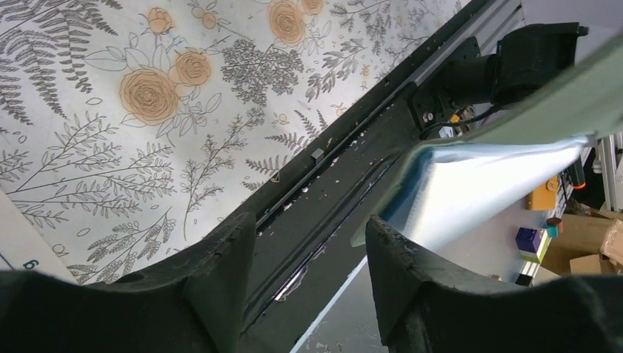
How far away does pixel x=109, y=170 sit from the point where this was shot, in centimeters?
22.5 centimeters
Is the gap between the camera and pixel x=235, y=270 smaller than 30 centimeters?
yes
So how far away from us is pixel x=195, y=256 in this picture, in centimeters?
9.1 centimeters
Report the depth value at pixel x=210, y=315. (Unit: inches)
3.3 inches
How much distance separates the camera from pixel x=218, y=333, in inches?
3.6 inches
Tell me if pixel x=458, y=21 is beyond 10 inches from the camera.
yes
